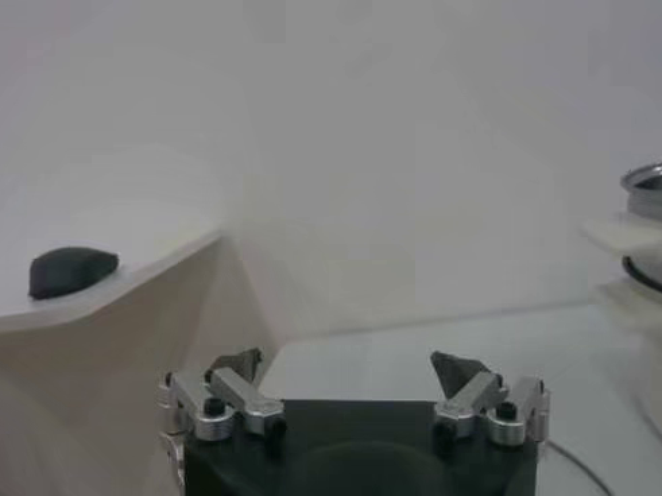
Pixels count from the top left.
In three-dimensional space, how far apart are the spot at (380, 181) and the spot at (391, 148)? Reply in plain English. Measured in 3D, the distance from the spot at (380, 181) to the spot at (391, 148) is 4.8 cm.
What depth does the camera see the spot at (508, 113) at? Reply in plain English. Looking through the camera, the spot at (508, 113) is about 60.1 cm away.
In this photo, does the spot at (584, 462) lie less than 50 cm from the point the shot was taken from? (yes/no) yes
